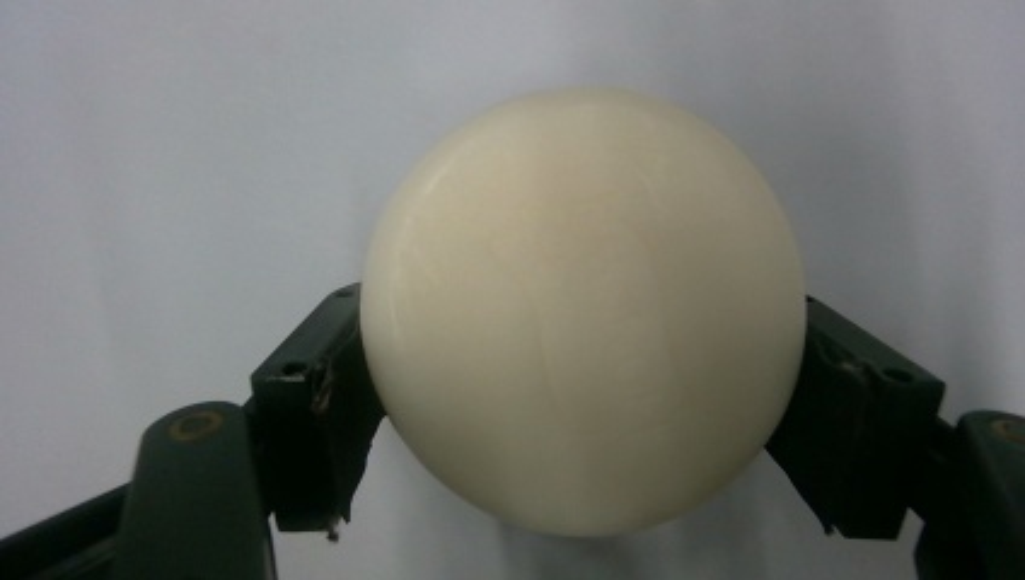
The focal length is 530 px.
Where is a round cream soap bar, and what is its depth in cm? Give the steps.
Location: (581, 315)
Edges: (485, 114), (683, 509)
Apparent size = sqrt((683 - 485)^2 + (509 - 114)^2) = 442 px
Physical size ≈ 5.5 cm
Depth = focal length * physical size / apparent size = 530 * 5.5 / 442 = 6.6 cm
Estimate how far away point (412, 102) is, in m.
0.110
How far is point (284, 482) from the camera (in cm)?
6.4
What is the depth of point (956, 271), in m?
0.107
